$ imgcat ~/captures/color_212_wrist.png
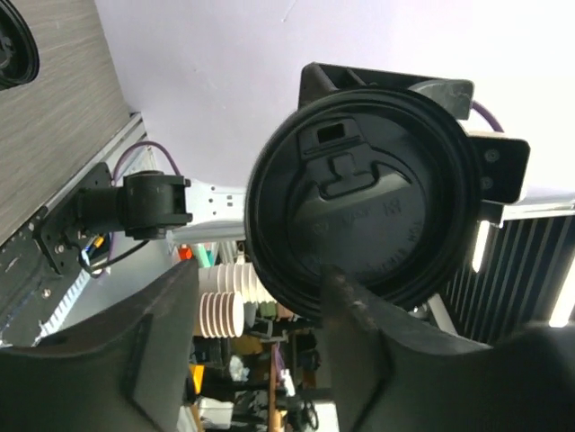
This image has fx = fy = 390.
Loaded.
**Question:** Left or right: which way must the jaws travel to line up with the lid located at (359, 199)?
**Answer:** right

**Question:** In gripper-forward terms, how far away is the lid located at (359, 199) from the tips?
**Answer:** ~2.2cm

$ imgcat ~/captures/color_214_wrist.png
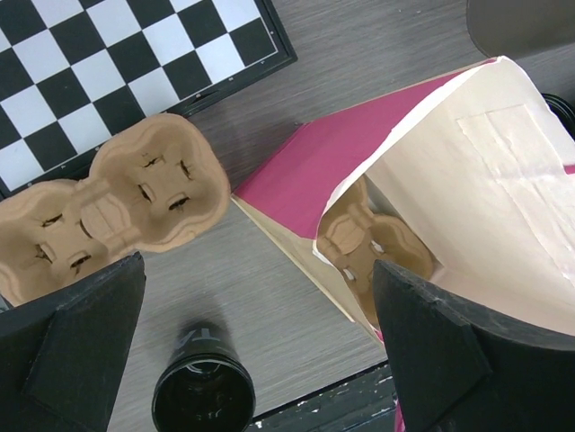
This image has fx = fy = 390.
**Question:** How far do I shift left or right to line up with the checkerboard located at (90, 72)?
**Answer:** left by 15.7cm

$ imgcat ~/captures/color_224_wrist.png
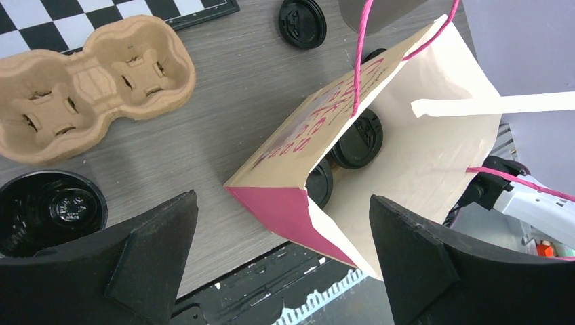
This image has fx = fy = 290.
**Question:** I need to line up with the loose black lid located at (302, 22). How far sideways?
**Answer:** right by 2.9cm

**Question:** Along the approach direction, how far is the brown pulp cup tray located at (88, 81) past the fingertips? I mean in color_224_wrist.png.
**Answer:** ~18.2cm

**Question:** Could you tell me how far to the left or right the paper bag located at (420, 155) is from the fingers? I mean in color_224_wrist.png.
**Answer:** right by 15.3cm

